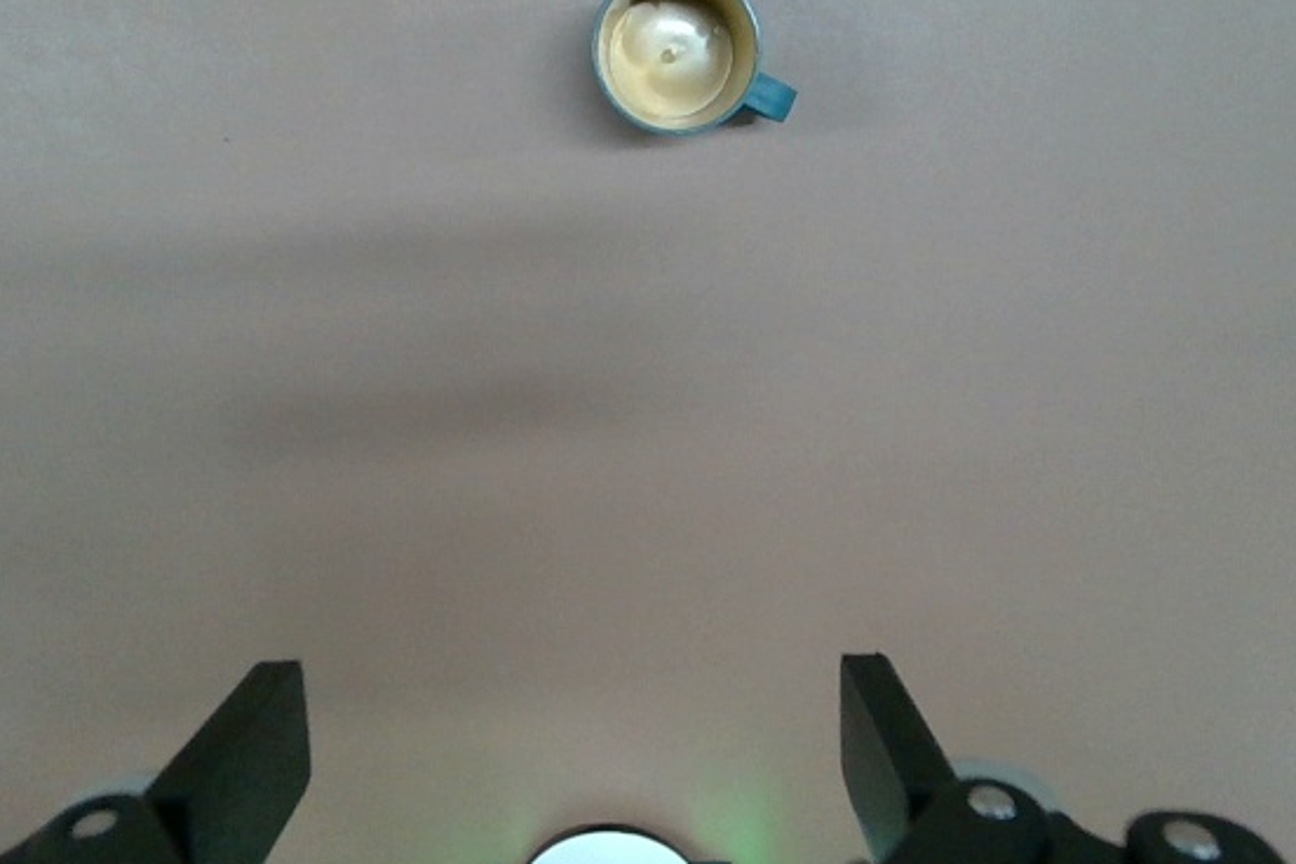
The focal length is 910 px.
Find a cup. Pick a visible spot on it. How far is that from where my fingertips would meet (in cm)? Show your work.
Where the fingertips would meet: at (577, 670), depth: about 16.4 cm
Cup: at (675, 43), depth: about 53.2 cm
Forward = object depth - fingertip depth = 53.2 - 16.4 = 36.8 cm
Right of the fingertips: about 3.3 cm
Down from the fingertips: about -23.3 cm
Distance = sqrt(forward^2 + right^2 + down^2) = sqrt(36.8^2 + 3.3^2 + (-23.3)^2) = 43.7 cm
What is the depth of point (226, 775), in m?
0.120
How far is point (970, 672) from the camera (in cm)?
65.2
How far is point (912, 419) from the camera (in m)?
0.599
